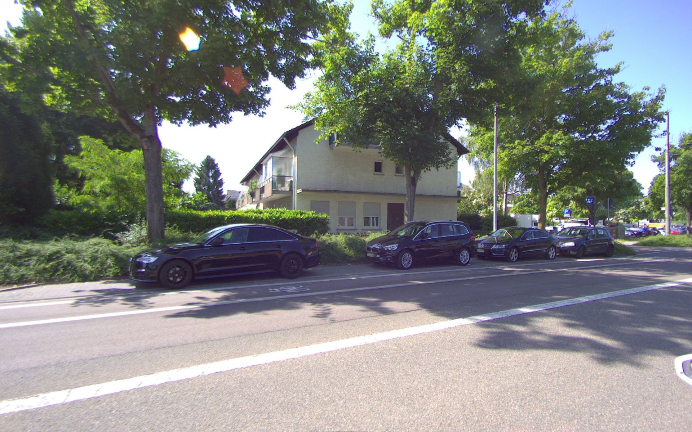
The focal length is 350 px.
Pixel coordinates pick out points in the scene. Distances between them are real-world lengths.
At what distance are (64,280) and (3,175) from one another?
18.6 feet

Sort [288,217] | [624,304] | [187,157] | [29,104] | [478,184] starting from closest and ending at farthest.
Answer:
[624,304]
[29,104]
[187,157]
[288,217]
[478,184]

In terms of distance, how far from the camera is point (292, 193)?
901 inches

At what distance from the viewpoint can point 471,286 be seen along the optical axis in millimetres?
7893

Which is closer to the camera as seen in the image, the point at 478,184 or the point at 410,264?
the point at 410,264

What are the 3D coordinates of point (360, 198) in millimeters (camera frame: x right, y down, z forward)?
(780, -1263, 23406)

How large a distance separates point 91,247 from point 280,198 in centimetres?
1683

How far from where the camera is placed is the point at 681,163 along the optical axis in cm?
3019

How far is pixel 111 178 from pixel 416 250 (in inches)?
464

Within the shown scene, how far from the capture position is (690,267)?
11.5 metres

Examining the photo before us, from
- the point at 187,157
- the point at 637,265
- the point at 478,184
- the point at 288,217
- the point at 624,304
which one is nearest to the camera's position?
the point at 624,304

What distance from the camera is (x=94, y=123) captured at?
77.4 feet

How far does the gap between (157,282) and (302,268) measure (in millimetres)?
3606

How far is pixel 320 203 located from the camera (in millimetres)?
22418

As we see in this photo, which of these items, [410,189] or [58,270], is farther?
[410,189]

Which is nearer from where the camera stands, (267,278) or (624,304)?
(624,304)

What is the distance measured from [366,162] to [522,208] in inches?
1828

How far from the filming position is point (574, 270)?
35.5 feet

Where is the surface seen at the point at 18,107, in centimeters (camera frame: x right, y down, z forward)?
(-1182, -382, 1271)

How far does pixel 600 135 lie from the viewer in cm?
1934

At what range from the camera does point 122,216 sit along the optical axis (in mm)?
13366

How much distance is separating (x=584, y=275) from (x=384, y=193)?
14.7 metres

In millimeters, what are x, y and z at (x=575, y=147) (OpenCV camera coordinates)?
(11880, -3585, 18599)
